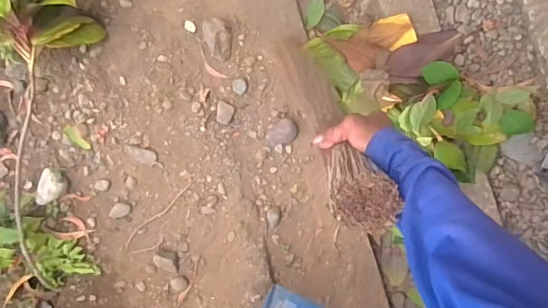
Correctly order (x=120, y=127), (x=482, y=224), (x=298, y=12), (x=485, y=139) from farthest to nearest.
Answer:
(x=120, y=127)
(x=298, y=12)
(x=485, y=139)
(x=482, y=224)

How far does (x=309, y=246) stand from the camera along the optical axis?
118.8 cm

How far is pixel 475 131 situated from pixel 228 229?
0.667 m

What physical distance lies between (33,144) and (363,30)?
1015 mm

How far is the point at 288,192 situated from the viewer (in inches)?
47.07

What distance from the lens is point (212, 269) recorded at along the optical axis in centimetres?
122.3

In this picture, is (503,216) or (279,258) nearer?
(503,216)

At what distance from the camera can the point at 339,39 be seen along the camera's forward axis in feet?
3.620

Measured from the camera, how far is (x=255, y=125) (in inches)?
47.52

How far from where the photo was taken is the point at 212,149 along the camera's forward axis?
4.031 feet

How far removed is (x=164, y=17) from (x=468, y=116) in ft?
2.792

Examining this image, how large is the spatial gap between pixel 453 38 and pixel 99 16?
3.188 feet

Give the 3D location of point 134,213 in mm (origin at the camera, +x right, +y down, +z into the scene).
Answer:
(-397, 169, 1282)

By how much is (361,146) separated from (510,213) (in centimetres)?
72.9

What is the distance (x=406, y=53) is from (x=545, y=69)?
306 mm

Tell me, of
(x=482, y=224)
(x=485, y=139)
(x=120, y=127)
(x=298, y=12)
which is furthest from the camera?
(x=120, y=127)

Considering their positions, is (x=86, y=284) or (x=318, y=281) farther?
(x=86, y=284)

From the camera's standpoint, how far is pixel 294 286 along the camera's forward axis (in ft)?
3.906

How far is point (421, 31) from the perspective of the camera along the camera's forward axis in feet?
3.534

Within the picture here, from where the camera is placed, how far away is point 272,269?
119.6 centimetres

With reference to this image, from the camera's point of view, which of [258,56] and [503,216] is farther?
[258,56]

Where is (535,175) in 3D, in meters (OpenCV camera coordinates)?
(0.606, 0.049, 1.041)

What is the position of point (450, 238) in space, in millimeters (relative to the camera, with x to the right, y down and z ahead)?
(153, 73, 391)
